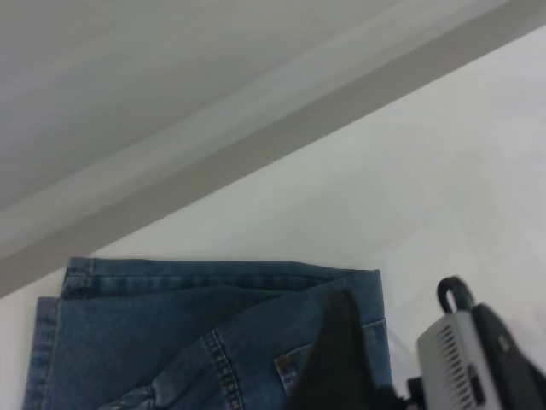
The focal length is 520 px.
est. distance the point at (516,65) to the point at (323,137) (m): 0.203
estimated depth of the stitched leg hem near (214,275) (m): 0.451
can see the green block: 0.
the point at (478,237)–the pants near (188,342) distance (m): 0.267
